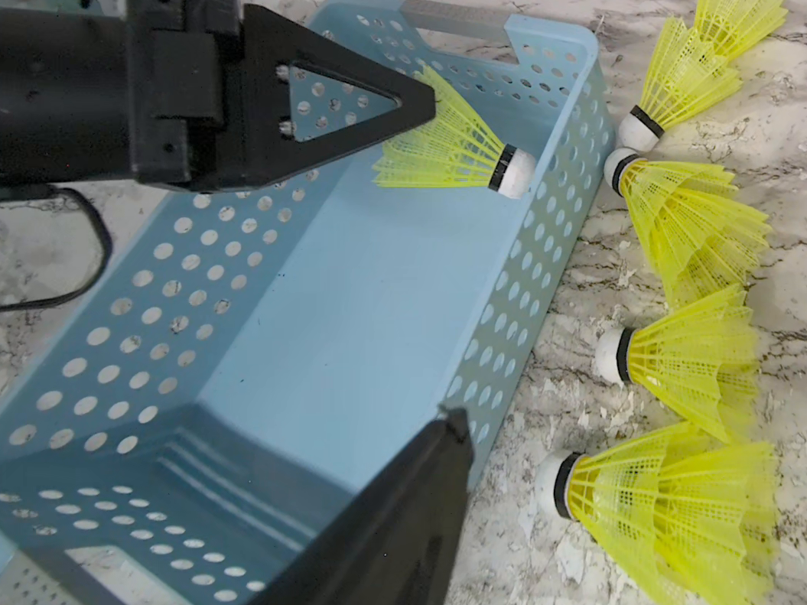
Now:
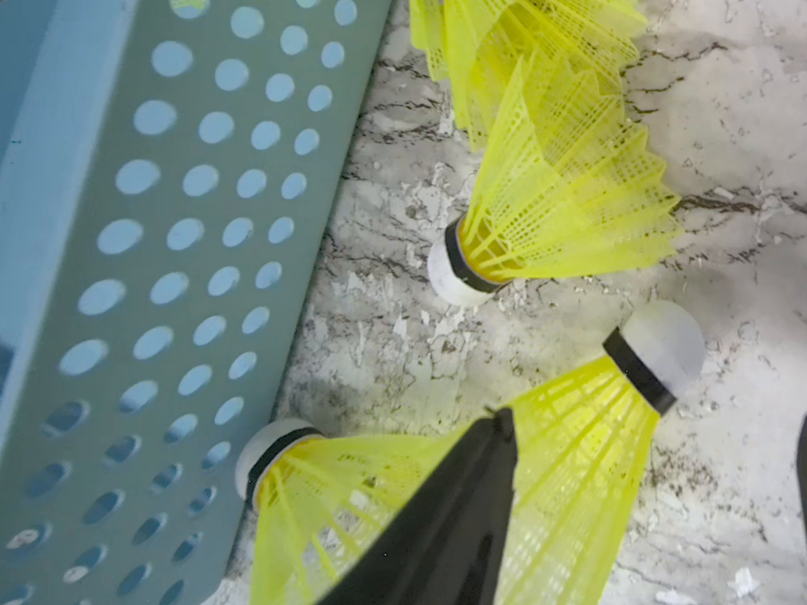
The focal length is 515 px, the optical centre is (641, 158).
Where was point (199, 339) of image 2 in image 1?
[478, 400]
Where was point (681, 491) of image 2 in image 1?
[797, 542]
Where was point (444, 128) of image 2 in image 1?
[622, 282]
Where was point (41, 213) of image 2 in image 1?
[298, 326]
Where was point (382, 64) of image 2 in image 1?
[580, 239]
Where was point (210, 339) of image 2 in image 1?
[480, 403]
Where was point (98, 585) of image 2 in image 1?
hidden
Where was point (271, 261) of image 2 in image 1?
[512, 358]
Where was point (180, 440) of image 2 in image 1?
hidden
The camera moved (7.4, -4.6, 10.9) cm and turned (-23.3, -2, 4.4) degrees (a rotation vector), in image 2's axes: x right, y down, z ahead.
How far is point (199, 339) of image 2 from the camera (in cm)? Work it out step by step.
Same point in image 1: (478, 400)
Lens distortion: small, but non-square pixels can throw off triangulation
Depth ~ 16.0 cm
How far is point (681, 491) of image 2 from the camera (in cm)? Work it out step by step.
Same point in image 1: (797, 542)
Lens distortion: small, but non-square pixels can throw off triangulation
Depth ~ 15.9 cm
